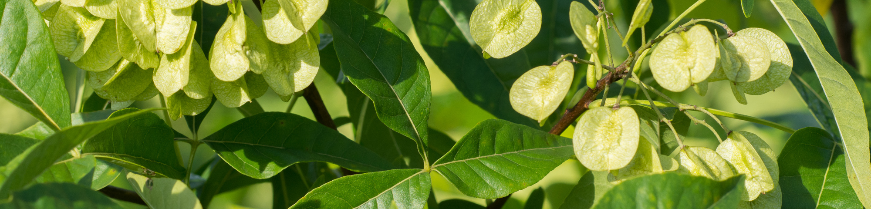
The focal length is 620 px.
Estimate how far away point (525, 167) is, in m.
0.180
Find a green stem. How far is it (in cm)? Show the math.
Position in the image: (714, 113)
Edges: (590, 106), (794, 130)
Size in pixels = sqrt((794 - 590)^2 + (130 - 106)^2) = 205 px
Real size: about 6.4 cm
Distance from the camera = focal length * real size / size in pixels = 620 * 6.4 / 205 = 19.4 cm
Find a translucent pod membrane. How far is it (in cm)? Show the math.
Position in the image: (751, 162)
Edges: (732, 132), (769, 190)
Size in pixels = sqrt((769 - 732)^2 + (190 - 132)^2) = 69 px
Real size: about 1.8 cm
Distance from the camera = focal length * real size / size in pixels = 620 * 1.8 / 69 = 16.2 cm
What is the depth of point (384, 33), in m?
0.192
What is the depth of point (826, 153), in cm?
20.4
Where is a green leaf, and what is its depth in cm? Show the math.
Position in the image: (287, 145)
Edges: (200, 140), (392, 166)
Size in pixels = sqrt((392 - 200)^2 + (166 - 140)^2) = 194 px
Real size: about 6.4 cm
Distance from the camera = focal length * real size / size in pixels = 620 * 6.4 / 194 = 20.5 cm
